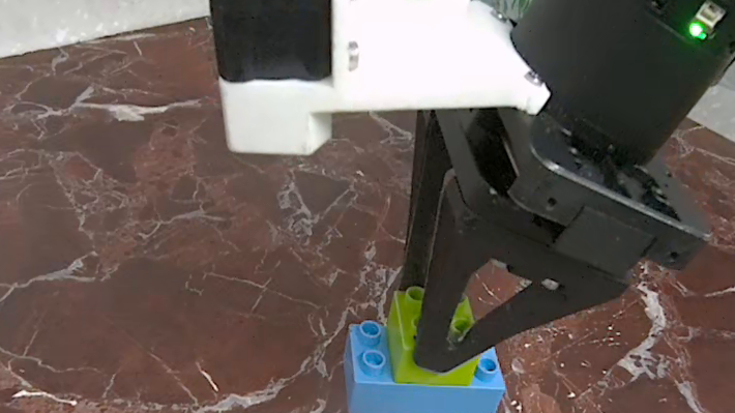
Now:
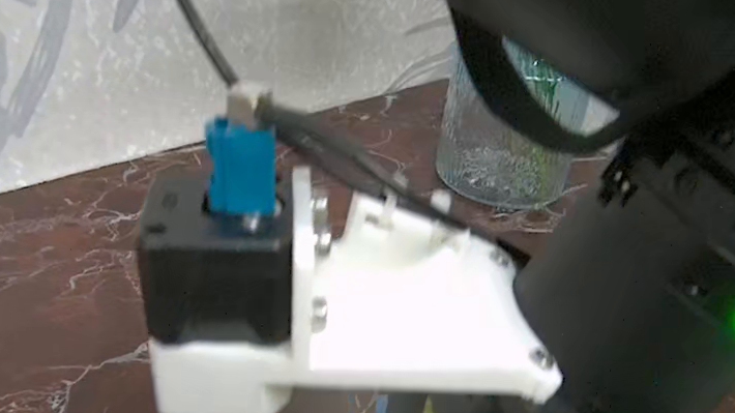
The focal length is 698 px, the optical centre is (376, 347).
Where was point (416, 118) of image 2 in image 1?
hidden
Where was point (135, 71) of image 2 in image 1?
out of view
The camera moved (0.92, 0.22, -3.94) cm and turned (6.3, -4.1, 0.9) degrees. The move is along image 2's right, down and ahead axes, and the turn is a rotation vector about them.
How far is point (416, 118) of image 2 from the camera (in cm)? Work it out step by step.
Match in image 1: hidden, so can't triangulate
Estimated depth: about 76.4 cm
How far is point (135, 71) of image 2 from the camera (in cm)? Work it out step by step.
Match in image 1: out of view, so can't triangulate
Estimated depth: about 61.6 cm
